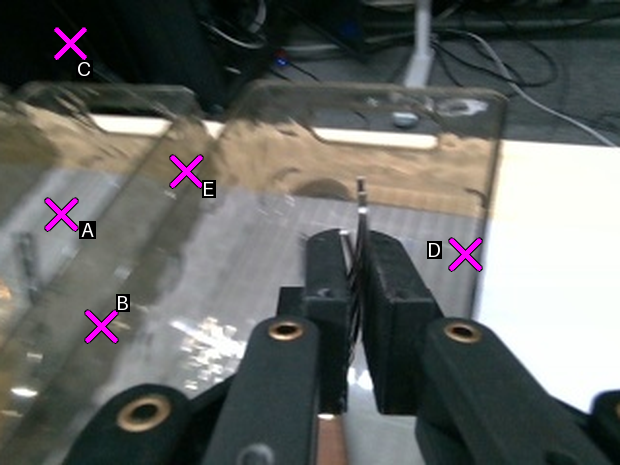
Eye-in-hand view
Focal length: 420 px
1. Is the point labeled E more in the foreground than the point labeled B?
No.
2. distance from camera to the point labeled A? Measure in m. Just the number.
0.342
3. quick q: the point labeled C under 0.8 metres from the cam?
No.
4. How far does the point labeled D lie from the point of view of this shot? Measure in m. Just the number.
0.250
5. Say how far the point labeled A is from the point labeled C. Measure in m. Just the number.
1.220
